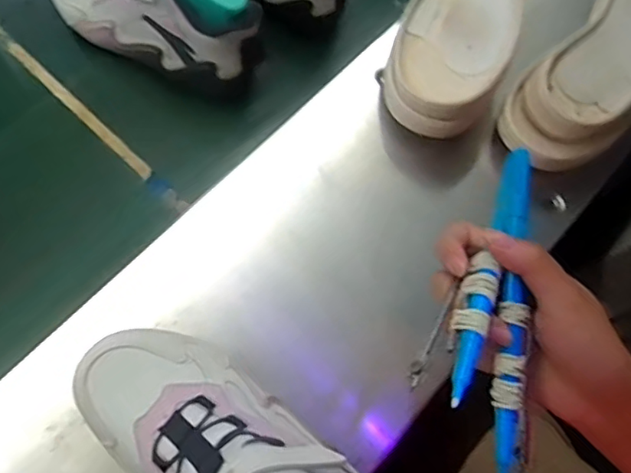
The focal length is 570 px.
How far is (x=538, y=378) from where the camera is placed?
0.319 meters

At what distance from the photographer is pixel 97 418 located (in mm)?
359

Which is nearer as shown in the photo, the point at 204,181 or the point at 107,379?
the point at 107,379

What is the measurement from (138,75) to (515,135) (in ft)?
1.146

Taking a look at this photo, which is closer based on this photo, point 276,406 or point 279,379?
point 276,406

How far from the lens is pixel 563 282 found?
0.949ft

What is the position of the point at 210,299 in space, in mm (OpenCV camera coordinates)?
(-82, 48, 434)

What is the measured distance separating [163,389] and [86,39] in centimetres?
35.0

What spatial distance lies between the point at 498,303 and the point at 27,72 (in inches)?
18.35

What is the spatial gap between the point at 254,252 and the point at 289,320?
0.059 meters

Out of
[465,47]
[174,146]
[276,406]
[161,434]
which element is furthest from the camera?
[174,146]

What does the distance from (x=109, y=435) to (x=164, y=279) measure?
12.7 centimetres

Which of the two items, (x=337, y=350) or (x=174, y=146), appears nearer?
(x=337, y=350)

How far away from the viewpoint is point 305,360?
1.418 ft

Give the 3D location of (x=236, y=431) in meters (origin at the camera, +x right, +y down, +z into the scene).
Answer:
(-0.047, 0.113, 0.336)

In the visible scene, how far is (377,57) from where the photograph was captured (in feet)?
1.685

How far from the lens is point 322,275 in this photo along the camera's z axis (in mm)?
450

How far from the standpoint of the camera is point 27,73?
20.19 inches

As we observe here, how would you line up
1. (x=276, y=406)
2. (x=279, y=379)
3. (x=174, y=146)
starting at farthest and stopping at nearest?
(x=174, y=146) → (x=279, y=379) → (x=276, y=406)

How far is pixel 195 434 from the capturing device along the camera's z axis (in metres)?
0.334

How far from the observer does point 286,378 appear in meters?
0.426

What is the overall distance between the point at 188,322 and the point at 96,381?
8.4cm

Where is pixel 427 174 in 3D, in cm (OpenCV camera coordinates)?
(9.7, -5.5, 50.5)
